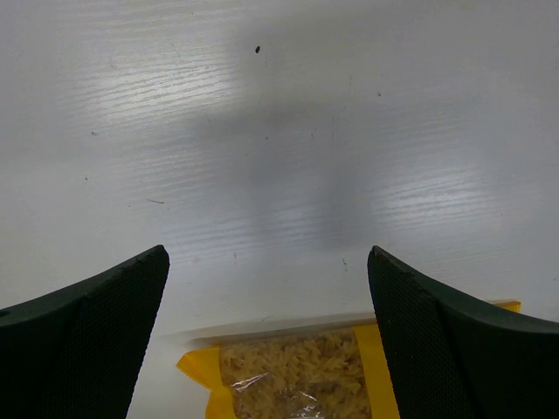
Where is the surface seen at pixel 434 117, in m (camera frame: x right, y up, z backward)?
(0.104, 0.064, -0.229)

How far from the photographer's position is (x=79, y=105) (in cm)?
20.8

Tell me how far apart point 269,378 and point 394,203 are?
0.530 feet

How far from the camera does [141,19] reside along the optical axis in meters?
0.194

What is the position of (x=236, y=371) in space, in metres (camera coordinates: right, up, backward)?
(-0.033, -0.122, -0.262)

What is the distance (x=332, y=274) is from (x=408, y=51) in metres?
0.164

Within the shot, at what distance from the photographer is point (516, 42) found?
0.215 m

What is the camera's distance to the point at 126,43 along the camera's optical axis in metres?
0.198

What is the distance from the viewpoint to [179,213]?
0.240 metres

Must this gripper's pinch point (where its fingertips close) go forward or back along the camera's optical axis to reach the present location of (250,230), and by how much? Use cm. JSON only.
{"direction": "forward", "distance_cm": 10.0}

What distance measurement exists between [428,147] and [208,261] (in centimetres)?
17.7

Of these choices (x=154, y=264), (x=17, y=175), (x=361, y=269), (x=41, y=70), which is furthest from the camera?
(x=361, y=269)

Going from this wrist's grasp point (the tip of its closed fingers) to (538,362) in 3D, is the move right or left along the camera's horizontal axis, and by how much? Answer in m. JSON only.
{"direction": "right", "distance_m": 0.045}

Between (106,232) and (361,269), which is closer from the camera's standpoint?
(106,232)

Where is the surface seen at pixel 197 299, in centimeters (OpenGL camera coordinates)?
(-6.4, -6.8, -26.8)

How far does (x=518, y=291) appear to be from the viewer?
29.0 centimetres

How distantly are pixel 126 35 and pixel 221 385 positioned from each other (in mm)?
247

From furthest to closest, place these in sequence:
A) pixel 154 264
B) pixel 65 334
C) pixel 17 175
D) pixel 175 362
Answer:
pixel 175 362 → pixel 17 175 → pixel 154 264 → pixel 65 334

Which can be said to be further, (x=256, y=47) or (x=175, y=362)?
(x=175, y=362)

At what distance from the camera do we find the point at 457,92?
0.224 meters

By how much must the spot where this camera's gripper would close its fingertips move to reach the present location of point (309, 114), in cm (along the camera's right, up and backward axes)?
(2.5, 8.0, -7.2)

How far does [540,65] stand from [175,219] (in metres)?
0.264

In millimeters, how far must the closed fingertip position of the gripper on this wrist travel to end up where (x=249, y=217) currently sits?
98

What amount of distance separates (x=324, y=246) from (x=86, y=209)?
0.170m

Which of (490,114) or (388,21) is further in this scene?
(490,114)

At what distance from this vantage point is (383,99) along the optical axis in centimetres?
22.2

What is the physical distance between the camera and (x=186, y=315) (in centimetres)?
27.2
